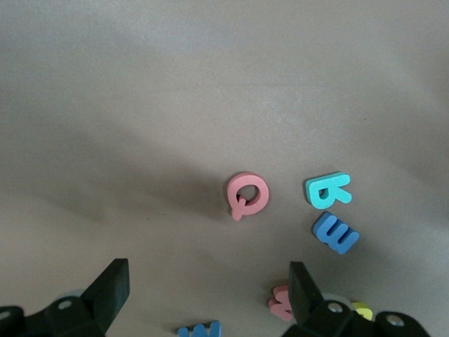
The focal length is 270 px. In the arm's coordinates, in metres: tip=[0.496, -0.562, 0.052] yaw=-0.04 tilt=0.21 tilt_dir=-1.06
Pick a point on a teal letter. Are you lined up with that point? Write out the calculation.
Teal letter: pixel (327, 189)
Spot straight below the gripper: (205, 228)
Gap right in the image: about 0.099 m
Gap up in the image: about 0.031 m
Image right, in the arm's axes = (cos(yaw), sin(yaw)) = (cos(-0.04), sin(-0.04)) = (0.999, -0.040)
Image up, in the arm's axes = (-sin(yaw), cos(yaw)) = (0.040, 0.999)
Move = gap right * image right + gap up * image up = 0.099 * (0.999, -0.040) + 0.031 * (0.040, 0.999) = (0.100, 0.027) m
New position = tip + move = (0.496, -0.562) + (0.100, 0.027) = (0.596, -0.535) m
Length of the move = sqrt(0.100^2 + 0.027^2) = 0.104 m
Lined up (within 0.02 m)? 0.104 >= 0.02, so no
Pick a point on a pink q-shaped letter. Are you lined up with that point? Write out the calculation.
Pink q-shaped letter: pixel (246, 194)
Spot straight below the gripper: (205, 228)
Gap right in the image: about 0.034 m
Gap up in the image: about 0.027 m
Image right, in the arm's axes = (cos(yaw), sin(yaw)) = (cos(-0.04), sin(-0.04)) = (0.999, -0.040)
Image up, in the arm's axes = (-sin(yaw), cos(yaw)) = (0.040, 0.999)
Move = gap right * image right + gap up * image up = 0.034 * (0.999, -0.040) + 0.027 * (0.040, 0.999) = (0.035, 0.026) m
New position = tip + move = (0.496, -0.562) + (0.035, 0.026) = (0.531, -0.536) m
Length of the move = sqrt(0.035^2 + 0.026^2) = 0.044 m
Lined up (within 0.02 m)? 0.044 >= 0.02, so no
